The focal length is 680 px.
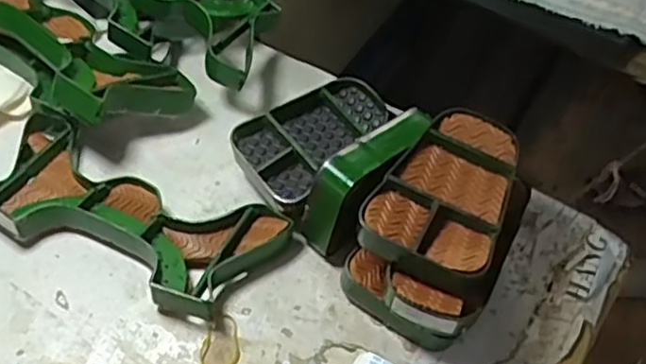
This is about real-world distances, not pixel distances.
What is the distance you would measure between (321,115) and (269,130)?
5.4 centimetres

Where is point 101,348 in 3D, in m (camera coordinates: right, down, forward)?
(-0.177, 0.133, 0.542)

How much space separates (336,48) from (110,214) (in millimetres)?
863

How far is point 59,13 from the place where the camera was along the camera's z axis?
66.6cm

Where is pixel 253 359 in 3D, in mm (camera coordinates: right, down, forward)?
(-56, 142, 544)

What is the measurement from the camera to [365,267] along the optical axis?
556mm

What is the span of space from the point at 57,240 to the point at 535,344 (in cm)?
42.0

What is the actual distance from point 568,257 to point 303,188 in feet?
0.816

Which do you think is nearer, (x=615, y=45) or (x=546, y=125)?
(x=615, y=45)

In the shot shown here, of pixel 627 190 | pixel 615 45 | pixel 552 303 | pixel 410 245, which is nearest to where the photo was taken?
pixel 410 245

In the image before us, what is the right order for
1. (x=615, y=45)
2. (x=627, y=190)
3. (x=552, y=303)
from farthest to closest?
(x=627, y=190) → (x=615, y=45) → (x=552, y=303)

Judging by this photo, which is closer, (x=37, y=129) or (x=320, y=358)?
(x=320, y=358)

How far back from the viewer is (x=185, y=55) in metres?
0.743

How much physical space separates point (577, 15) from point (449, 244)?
318 mm

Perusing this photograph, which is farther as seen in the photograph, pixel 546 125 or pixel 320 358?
pixel 546 125

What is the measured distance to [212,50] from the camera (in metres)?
0.641

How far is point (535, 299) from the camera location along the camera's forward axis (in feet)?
1.945

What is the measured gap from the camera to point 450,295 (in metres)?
0.512

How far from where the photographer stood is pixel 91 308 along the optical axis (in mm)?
563

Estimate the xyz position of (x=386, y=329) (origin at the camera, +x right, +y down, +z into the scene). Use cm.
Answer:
(5.3, 12.2, 56.5)

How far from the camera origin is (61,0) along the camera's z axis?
29.01 inches

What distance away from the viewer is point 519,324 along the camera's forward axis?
57.8 centimetres

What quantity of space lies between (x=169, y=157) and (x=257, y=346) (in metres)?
0.216
